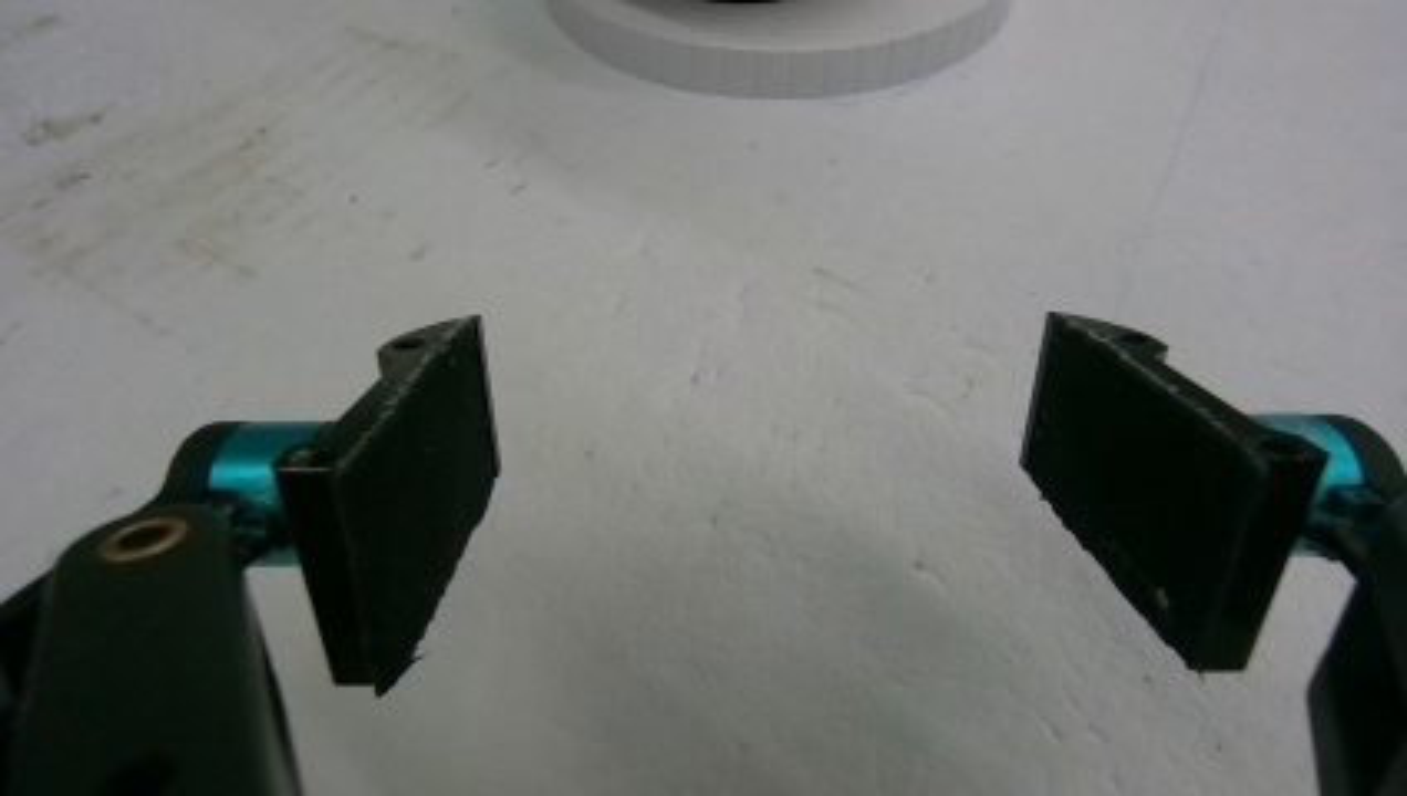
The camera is 12.2 centimeters above the tabletop.
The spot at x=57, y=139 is 0.0 centimeters above the tabletop.
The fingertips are 2.7 centimeters off the tabletop.
